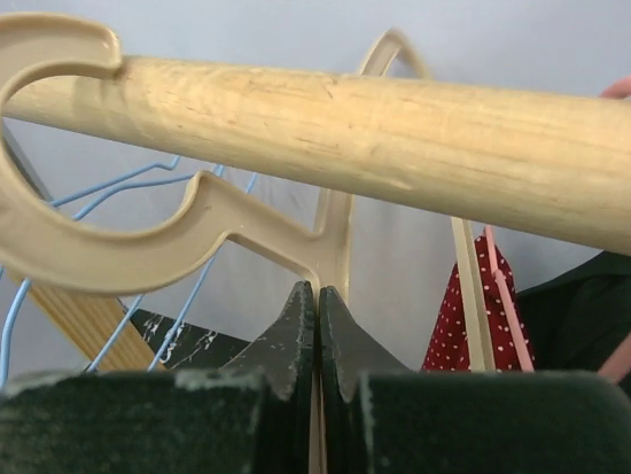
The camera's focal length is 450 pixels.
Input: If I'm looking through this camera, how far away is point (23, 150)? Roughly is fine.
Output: 64 cm
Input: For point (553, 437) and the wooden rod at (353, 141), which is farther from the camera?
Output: the wooden rod at (353, 141)
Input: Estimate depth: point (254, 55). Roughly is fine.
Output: 38 cm
